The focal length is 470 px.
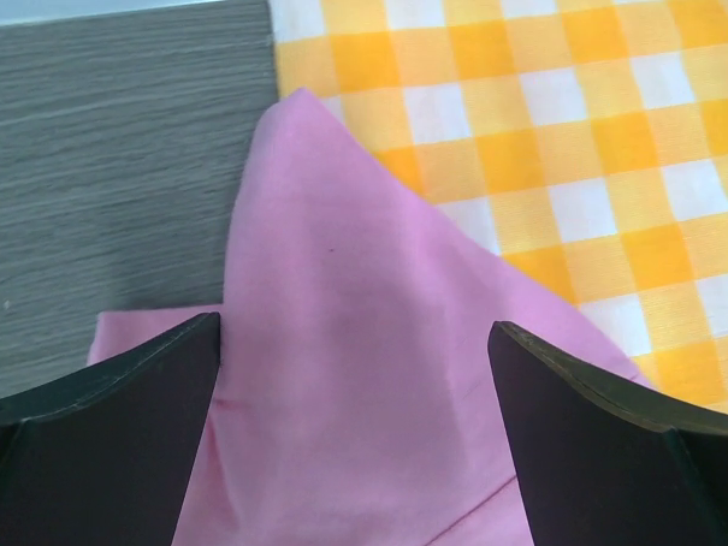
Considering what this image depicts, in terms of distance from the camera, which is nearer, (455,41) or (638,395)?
(638,395)

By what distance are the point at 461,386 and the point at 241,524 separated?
0.300 feet

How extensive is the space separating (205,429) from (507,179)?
0.491 feet

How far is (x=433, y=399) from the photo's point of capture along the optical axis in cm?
17.5

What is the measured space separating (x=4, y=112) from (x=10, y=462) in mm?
176

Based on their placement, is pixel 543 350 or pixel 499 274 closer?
pixel 543 350

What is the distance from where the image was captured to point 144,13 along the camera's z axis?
194 mm

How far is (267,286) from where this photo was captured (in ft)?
0.55

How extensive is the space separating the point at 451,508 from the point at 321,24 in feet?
0.64

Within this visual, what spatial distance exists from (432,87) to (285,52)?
62mm

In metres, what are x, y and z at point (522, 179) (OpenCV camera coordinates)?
(0.065, -0.038, 0.194)

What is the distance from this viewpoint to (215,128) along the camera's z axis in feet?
0.62

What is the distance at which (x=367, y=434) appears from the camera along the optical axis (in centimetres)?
17.0

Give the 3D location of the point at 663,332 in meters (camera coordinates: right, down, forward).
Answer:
(0.121, 0.024, 0.188)

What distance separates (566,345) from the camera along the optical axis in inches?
7.19

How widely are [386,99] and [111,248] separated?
0.12 meters

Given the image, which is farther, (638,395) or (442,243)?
(442,243)

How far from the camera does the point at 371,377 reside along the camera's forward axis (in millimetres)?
173

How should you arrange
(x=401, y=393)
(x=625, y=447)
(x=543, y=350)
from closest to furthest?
(x=625, y=447), (x=543, y=350), (x=401, y=393)

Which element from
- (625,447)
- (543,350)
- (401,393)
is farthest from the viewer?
(401,393)

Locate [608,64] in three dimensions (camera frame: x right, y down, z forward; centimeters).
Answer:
(10.8, -9.2, 20.7)

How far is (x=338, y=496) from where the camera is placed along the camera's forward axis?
0.16 m

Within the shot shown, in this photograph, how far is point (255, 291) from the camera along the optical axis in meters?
0.17
